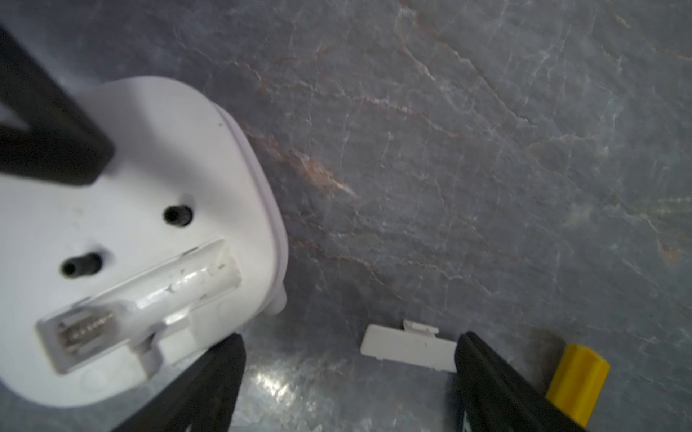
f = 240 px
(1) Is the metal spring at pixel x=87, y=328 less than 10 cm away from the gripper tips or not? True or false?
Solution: True
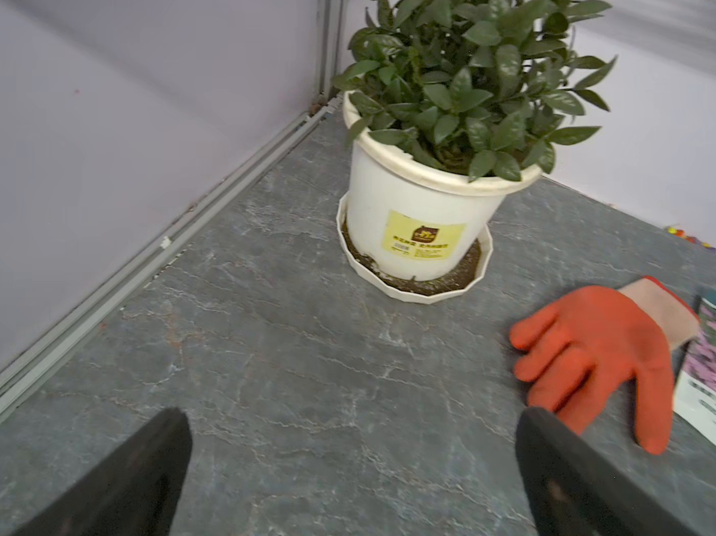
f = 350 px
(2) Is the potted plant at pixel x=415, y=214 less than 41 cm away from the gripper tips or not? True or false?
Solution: True
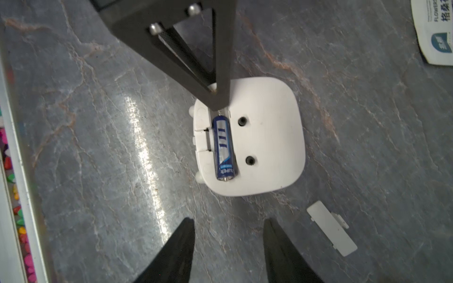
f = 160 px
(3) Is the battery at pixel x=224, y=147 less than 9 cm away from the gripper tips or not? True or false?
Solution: True
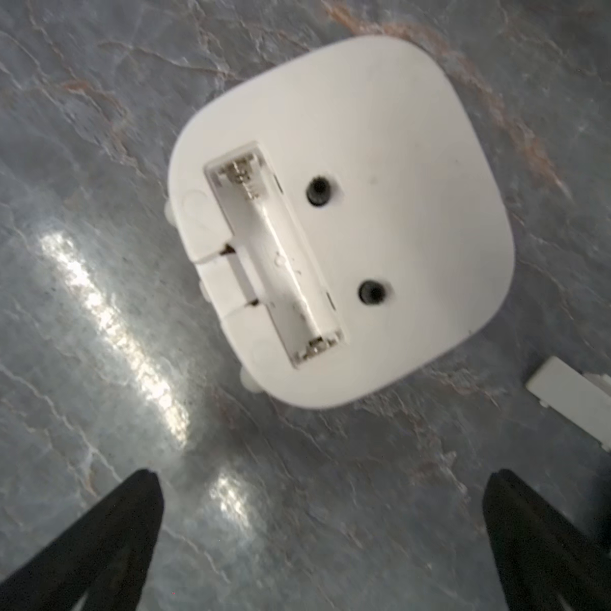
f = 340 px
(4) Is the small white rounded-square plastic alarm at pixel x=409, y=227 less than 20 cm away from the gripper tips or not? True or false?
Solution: True
